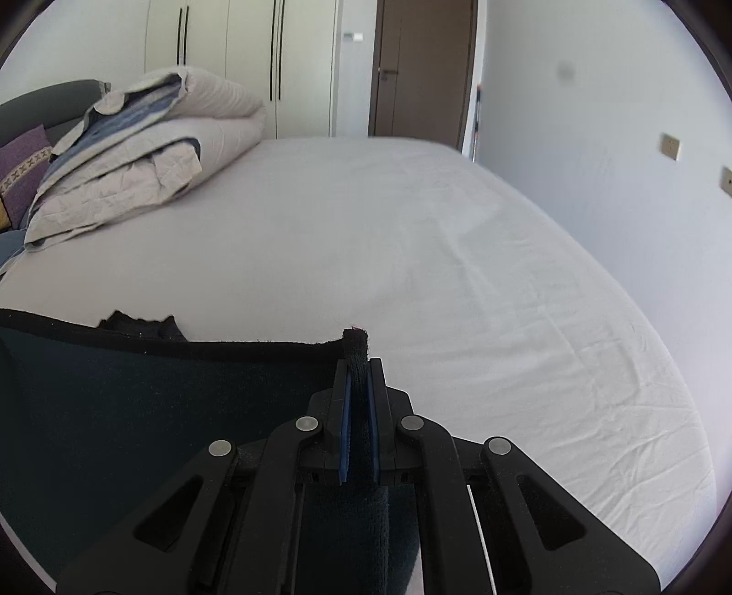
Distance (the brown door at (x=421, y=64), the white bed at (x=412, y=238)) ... 253.1 cm
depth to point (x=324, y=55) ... 178.4 cm
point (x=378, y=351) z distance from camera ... 27.1 cm
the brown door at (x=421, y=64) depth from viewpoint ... 189.8 cm
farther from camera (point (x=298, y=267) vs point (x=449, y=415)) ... Point (x=298, y=267)
